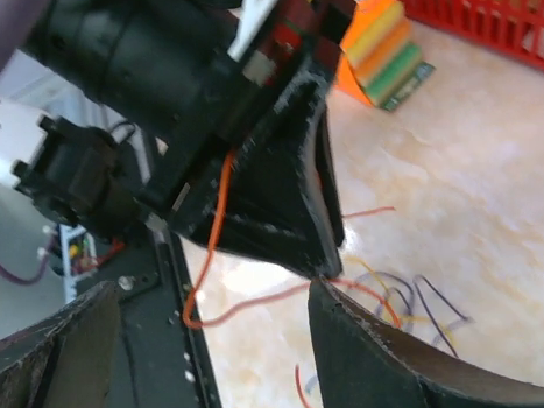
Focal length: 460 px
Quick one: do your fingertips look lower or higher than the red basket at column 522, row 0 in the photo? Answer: Lower.
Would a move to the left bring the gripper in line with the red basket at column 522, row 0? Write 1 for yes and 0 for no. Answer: 0
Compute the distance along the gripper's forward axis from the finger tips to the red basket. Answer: 0.282 metres.
